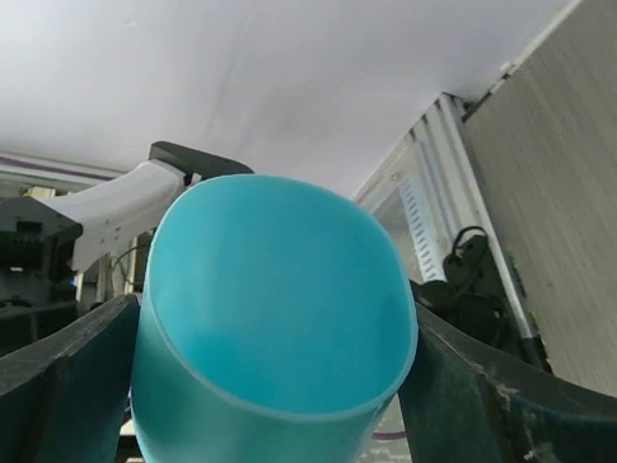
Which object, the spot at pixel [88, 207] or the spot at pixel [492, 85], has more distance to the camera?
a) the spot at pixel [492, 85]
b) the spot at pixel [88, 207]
a) the spot at pixel [492, 85]
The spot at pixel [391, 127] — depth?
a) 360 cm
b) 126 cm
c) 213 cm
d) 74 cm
d) 74 cm
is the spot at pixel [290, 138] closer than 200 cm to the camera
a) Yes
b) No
a) Yes
